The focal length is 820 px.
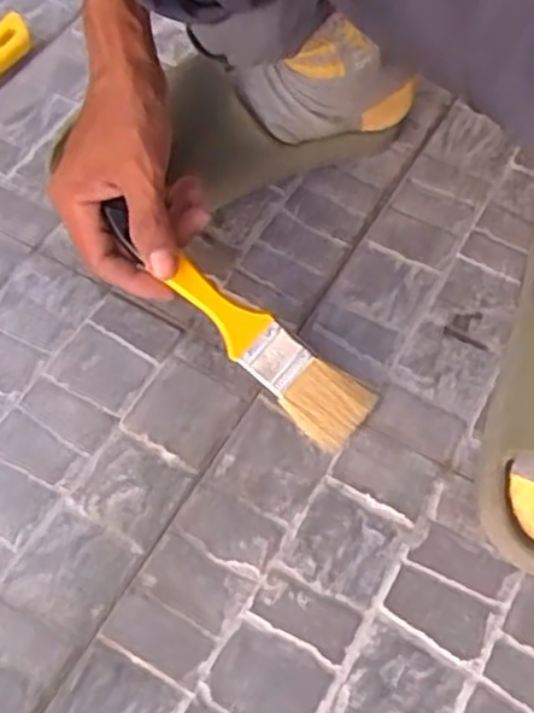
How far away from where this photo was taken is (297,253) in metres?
0.553

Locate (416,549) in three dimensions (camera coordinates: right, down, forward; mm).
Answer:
(83, 107, 451)

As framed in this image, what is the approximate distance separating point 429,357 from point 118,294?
20.2cm

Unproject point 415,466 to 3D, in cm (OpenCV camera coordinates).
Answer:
(8.6, 6.4, 47.4)

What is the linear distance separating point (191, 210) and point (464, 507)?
23.2cm

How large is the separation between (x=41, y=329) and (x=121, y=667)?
21.0 centimetres

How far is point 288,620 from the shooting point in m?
0.431

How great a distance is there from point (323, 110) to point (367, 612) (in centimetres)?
30.5

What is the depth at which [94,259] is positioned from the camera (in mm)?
465

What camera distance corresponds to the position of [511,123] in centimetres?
44.1

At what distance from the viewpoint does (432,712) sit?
0.409 m

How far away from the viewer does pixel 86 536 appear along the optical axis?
45.1 cm

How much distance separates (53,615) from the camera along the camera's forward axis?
0.430 m

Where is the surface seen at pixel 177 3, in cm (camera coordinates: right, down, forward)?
(-4.6, -18.3, 42.6)

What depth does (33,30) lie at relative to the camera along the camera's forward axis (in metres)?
0.652

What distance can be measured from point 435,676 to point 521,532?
0.280 feet

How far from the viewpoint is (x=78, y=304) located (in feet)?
1.724
